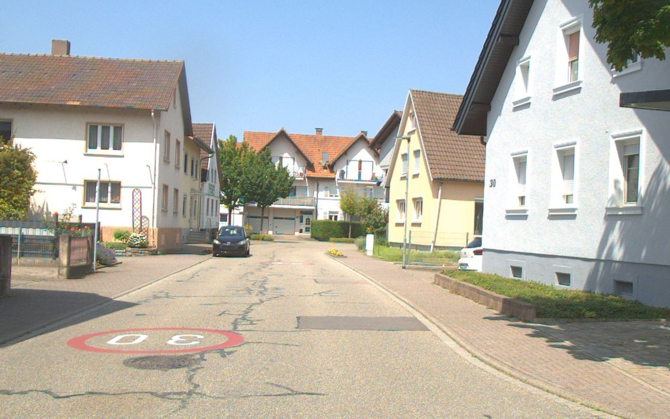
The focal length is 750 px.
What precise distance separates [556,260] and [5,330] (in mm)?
12193

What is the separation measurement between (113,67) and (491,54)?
2265cm

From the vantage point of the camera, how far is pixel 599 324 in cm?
1204

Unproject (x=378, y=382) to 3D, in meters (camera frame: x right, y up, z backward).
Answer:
(0.44, -1.67, -7.52)

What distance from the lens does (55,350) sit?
928 cm

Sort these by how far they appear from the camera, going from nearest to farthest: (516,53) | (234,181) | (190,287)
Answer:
(190,287) < (516,53) < (234,181)

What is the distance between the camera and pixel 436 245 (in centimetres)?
4174

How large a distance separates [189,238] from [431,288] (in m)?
33.2

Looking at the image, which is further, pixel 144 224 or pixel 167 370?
pixel 144 224

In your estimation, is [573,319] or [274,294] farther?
[274,294]

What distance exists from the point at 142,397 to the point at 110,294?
32.0 ft

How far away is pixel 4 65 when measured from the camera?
1435 inches

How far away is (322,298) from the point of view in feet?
53.9

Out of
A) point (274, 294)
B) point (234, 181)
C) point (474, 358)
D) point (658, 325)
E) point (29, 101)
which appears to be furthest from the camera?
point (234, 181)

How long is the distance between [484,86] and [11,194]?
20.5m

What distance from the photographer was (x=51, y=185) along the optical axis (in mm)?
33624

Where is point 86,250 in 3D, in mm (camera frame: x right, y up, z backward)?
(-7038, -1104, -20929)

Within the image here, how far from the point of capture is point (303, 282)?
2072 cm

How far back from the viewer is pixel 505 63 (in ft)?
67.1

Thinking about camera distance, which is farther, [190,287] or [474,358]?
[190,287]

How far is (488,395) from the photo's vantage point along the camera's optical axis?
7040 millimetres

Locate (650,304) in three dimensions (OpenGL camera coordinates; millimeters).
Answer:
(5778, -1660, -13739)

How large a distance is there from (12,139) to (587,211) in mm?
24840
